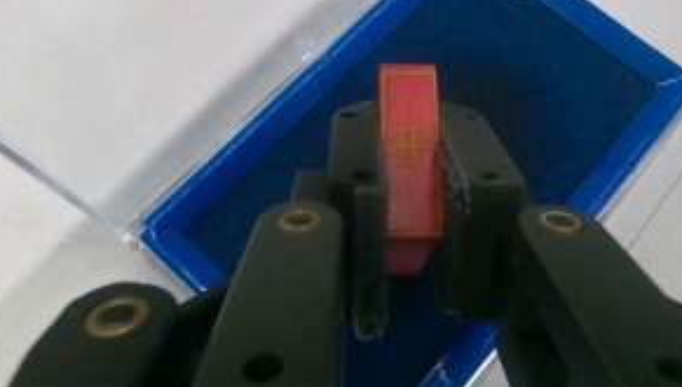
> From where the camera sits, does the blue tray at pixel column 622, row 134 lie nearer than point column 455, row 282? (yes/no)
no
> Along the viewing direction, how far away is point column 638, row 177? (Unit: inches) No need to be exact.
6in
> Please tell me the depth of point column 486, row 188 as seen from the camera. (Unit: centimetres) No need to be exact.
8cm
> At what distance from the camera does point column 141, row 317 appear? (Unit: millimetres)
64mm
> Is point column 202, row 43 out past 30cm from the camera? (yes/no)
no
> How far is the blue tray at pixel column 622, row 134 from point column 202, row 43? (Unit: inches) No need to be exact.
5in
